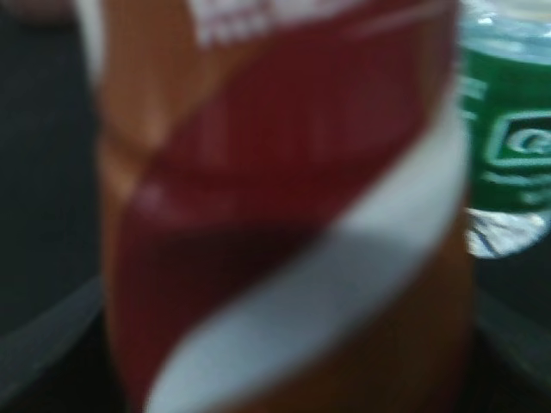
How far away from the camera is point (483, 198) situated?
142mm

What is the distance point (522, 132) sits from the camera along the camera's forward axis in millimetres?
125

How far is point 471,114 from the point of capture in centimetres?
12.9

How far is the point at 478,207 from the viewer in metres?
0.15

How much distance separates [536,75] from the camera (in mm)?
118

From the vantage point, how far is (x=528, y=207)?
0.14m

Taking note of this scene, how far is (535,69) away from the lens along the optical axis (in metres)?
0.12

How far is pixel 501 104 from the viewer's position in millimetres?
124
